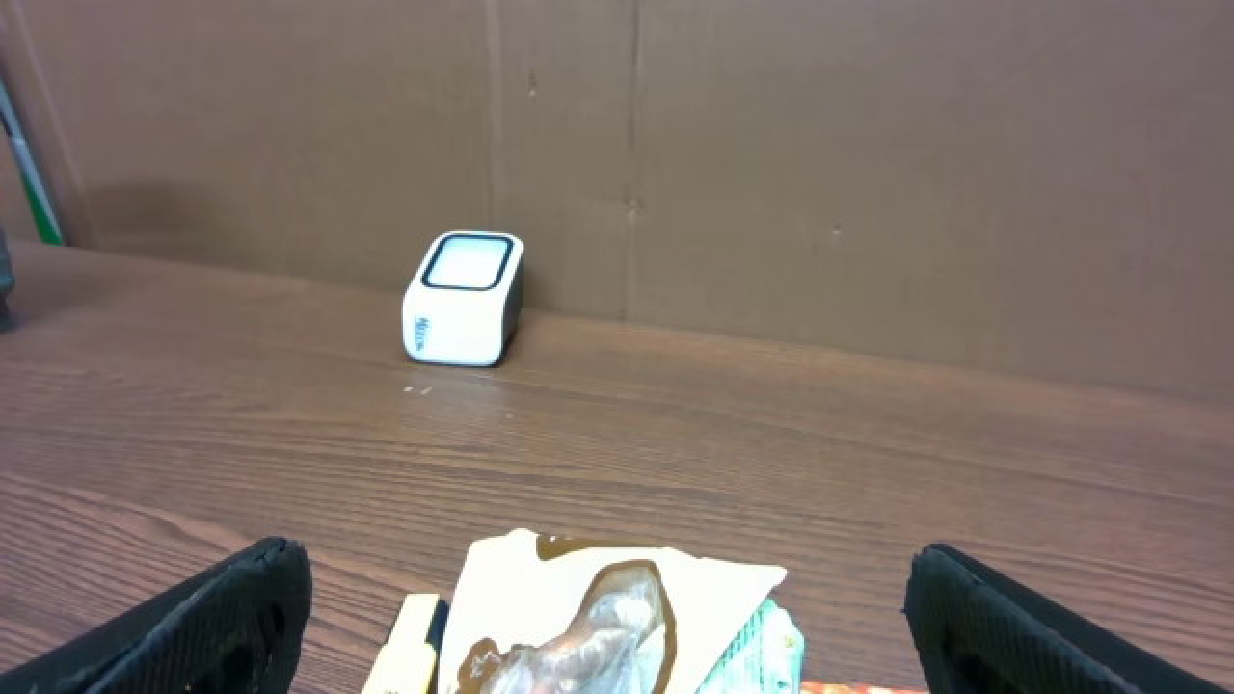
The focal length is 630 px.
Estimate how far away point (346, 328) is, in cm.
61.1
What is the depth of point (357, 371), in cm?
53.3
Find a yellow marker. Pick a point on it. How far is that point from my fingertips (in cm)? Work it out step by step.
Where the fingertips would meet: at (610, 573), depth: about 9.5 cm
Yellow marker: at (409, 646), depth: about 26.3 cm
Ahead = object depth - fingertip depth = 26.3 - 9.5 = 16.8 cm
Right of the fingertips: about -8.5 cm
Down from the fingertips: about 9.3 cm
Total distance = sqrt(ahead^2 + right^2 + down^2) = sqrt(16.8^2 + (-8.5)^2 + 9.3^2) = 21.0 cm
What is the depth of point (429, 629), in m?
0.27
